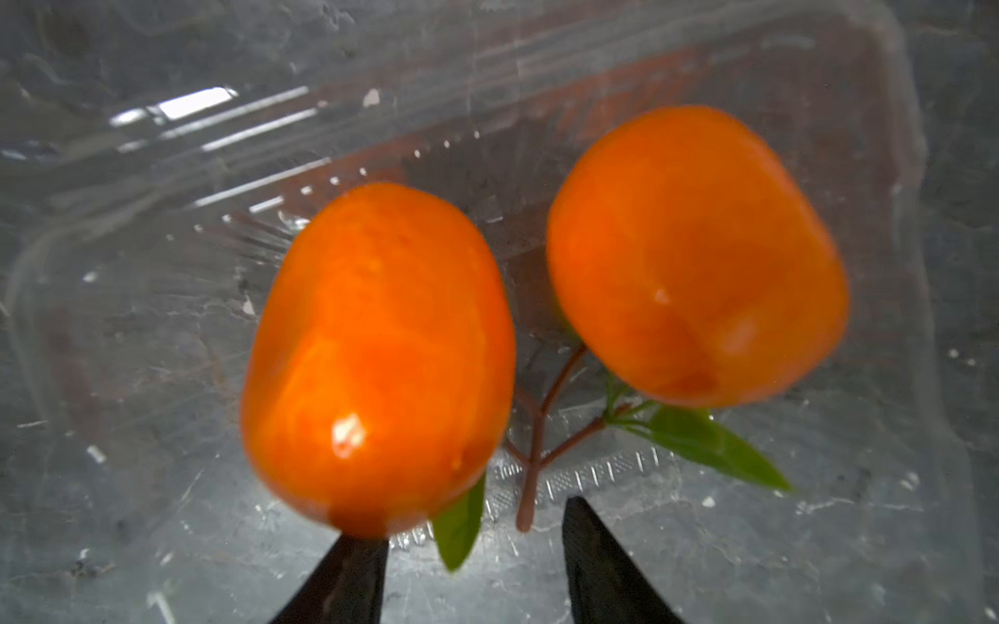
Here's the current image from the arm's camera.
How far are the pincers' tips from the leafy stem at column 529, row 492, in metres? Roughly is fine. 0.04 m
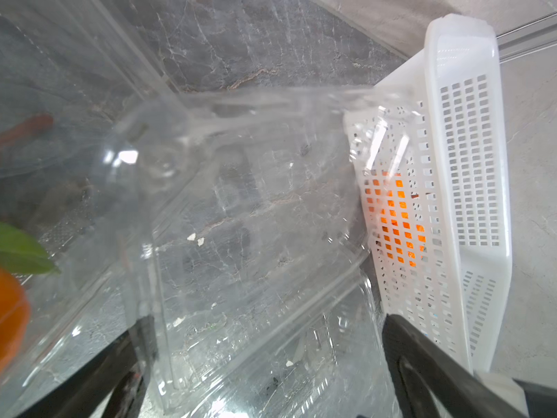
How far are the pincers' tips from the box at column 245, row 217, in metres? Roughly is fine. 0.11 m
